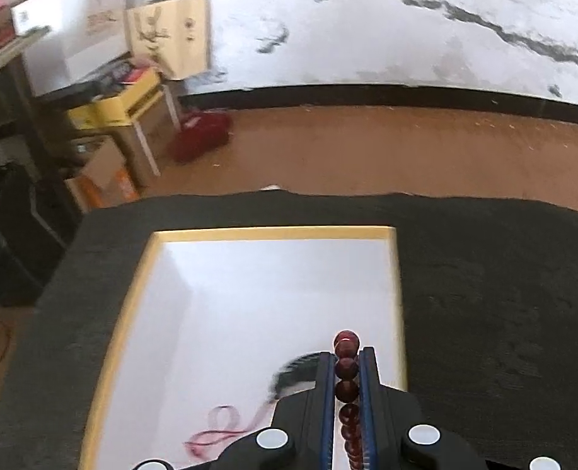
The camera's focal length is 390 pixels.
Q1. The shallow rectangular box at (122, 361) closer than 20 cm to the lens?
A. Yes
B. No
A1. B.

Q2. depth of the surface at (570, 74)
A. 125.3 cm
B. 66.0 cm
C. 34.8 cm
A2. A.

Q3. camera to the surface at (382, 191) longer than camera to the surface at (158, 357)?
A. No
B. Yes
A3. B.

